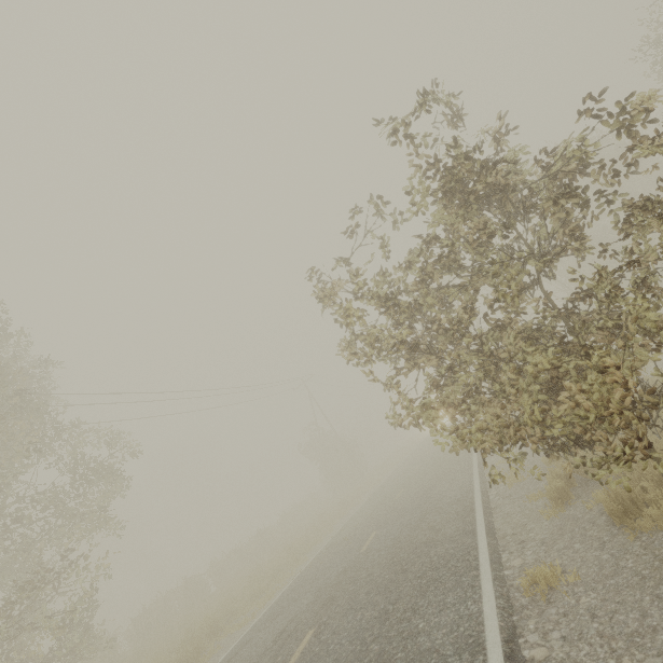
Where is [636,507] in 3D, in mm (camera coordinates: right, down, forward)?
(4244, 2450, 4764)

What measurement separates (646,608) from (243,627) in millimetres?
11317

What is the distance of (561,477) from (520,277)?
4.94m

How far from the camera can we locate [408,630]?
486 centimetres

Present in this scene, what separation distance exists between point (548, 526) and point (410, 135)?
21.6 ft

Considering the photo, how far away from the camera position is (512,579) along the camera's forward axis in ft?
16.3

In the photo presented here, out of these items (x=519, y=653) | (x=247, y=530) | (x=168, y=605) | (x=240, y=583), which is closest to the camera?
(x=519, y=653)

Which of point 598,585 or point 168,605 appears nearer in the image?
point 598,585

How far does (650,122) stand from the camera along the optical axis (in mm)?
3556

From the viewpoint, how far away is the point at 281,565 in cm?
1585

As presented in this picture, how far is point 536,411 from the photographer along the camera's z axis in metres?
4.02

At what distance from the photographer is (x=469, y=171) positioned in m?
4.26

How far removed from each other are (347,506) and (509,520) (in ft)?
59.9

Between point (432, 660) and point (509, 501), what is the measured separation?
485 centimetres

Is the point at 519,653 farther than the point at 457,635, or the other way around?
the point at 457,635

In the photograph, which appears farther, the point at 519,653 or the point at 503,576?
the point at 503,576

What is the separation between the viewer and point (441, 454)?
19417mm

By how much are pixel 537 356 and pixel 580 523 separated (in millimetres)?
3405

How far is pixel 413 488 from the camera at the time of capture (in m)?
14.4

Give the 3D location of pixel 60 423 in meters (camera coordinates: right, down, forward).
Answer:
(-9.35, 3.18, 11.86)

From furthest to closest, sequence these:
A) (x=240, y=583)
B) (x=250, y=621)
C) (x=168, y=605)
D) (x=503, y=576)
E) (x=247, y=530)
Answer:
(x=247, y=530), (x=168, y=605), (x=240, y=583), (x=250, y=621), (x=503, y=576)

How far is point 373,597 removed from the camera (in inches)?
254
